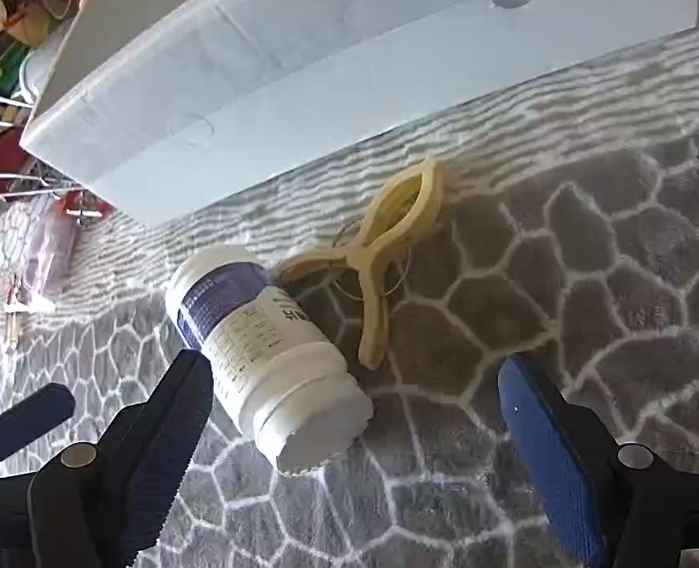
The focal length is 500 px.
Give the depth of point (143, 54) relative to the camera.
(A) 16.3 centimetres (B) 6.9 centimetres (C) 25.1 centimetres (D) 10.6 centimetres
(A) 16.3 centimetres
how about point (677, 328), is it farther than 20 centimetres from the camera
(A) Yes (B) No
(B) No
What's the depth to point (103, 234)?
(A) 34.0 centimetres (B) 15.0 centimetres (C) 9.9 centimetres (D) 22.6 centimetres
(A) 34.0 centimetres
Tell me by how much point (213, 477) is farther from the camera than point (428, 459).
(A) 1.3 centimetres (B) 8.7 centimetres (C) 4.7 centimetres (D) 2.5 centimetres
(C) 4.7 centimetres
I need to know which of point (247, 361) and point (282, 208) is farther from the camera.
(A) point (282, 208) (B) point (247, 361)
(A) point (282, 208)
